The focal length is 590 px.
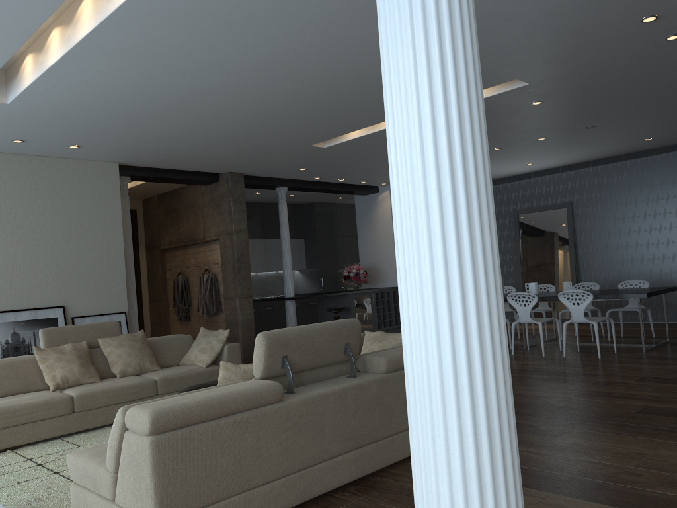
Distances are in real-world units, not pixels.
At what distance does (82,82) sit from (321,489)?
3.79 m

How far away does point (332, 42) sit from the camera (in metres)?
4.45

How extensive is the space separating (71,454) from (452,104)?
3.08 metres

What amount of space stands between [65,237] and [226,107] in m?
3.01

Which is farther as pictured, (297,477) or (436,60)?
(297,477)

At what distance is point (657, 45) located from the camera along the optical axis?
5097 millimetres

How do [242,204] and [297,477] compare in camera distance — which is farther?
[242,204]

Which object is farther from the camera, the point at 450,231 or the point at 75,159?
the point at 75,159

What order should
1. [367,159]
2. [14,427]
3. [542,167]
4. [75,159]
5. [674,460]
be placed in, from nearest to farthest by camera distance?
[674,460], [14,427], [75,159], [367,159], [542,167]

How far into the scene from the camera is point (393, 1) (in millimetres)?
962

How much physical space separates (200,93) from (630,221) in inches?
322

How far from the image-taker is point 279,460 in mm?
2988

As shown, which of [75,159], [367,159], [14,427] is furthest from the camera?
[367,159]

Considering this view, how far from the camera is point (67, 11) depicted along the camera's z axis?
4.22m

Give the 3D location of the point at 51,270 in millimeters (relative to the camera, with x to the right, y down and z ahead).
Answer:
(-3519, 207, 7199)

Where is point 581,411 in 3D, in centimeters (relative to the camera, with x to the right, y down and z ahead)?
(193, 125, 467)

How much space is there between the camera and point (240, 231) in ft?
30.2

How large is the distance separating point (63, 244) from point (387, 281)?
6.49m

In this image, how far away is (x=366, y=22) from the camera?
416cm

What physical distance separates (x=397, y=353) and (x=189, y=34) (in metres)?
2.63

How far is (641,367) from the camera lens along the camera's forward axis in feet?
20.5

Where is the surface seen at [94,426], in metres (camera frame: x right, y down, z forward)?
(-2.19, 1.55, 5.25)

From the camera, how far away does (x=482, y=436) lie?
0.90 meters
